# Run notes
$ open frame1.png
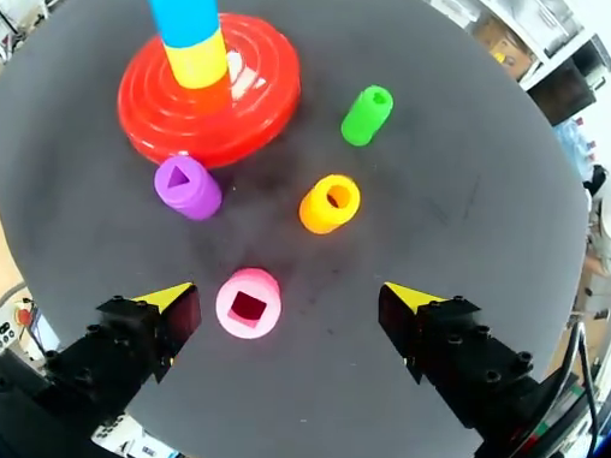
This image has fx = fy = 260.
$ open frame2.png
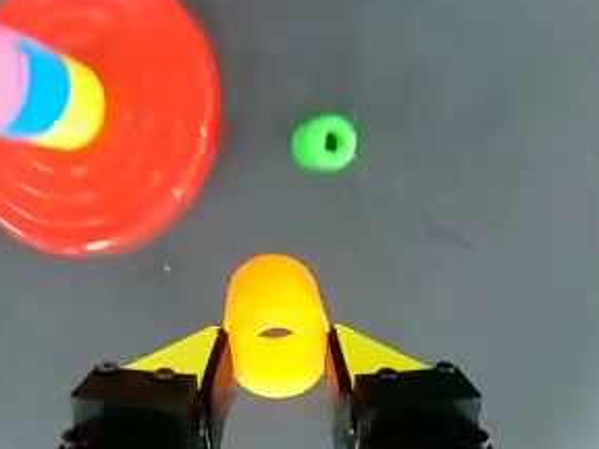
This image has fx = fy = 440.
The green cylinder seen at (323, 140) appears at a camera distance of 20.5 centimeters.
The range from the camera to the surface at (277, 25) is 24.3 centimeters.
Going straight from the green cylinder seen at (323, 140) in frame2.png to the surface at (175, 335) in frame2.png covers 15.5 centimeters.
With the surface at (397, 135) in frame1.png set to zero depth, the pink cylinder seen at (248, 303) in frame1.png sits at -8.4 centimeters.
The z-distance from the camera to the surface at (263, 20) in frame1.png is 20.7 centimeters.
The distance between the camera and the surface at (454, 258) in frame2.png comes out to 28.3 centimeters.
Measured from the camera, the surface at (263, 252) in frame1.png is 18.7 centimeters away.
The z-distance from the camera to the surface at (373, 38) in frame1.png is 22.5 centimeters.
